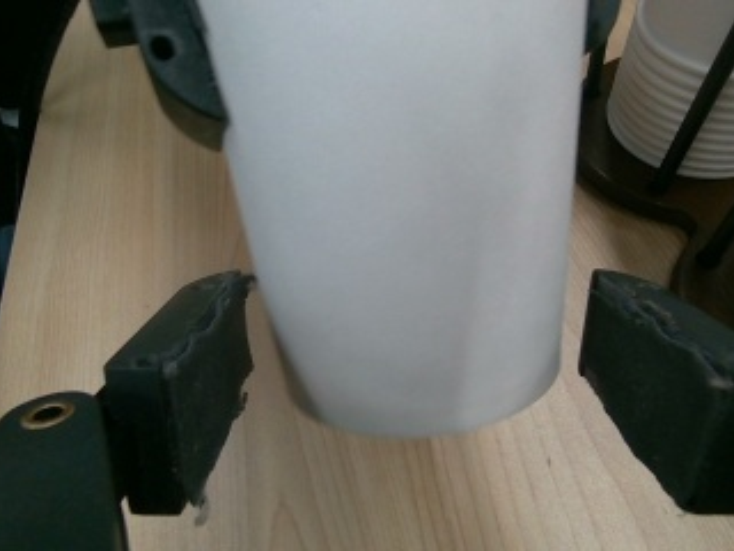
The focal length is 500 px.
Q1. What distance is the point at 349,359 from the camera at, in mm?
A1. Approx. 103 millimeters.

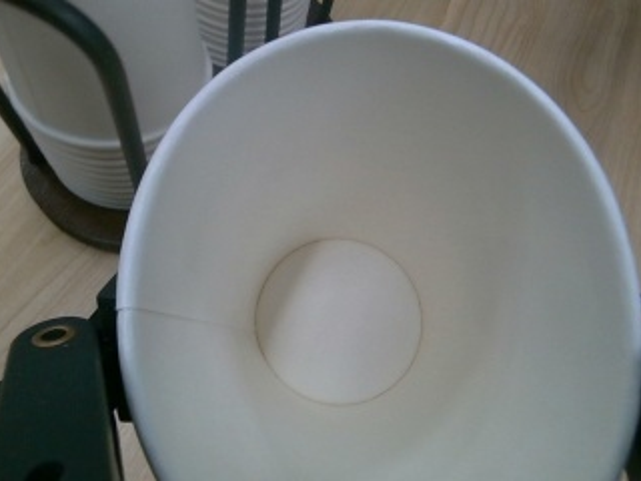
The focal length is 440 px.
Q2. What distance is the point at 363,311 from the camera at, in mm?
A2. Approx. 137 millimeters.

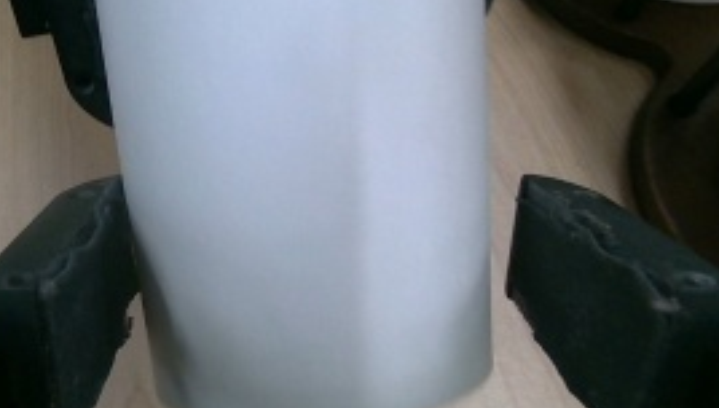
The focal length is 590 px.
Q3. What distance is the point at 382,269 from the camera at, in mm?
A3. Approx. 75 millimeters.

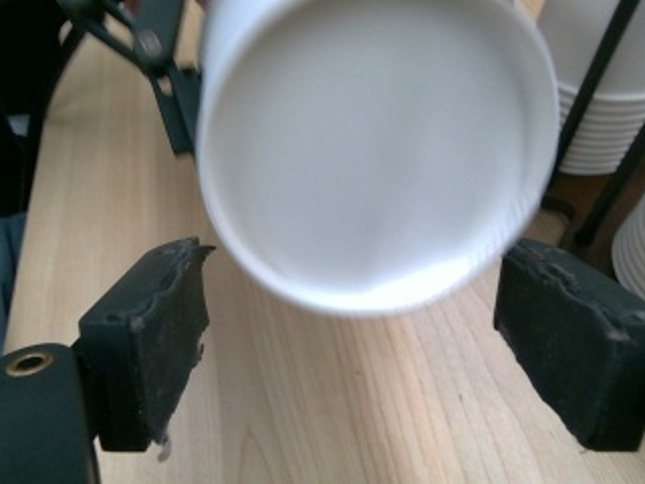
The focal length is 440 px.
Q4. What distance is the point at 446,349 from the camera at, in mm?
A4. Approx. 203 millimeters.

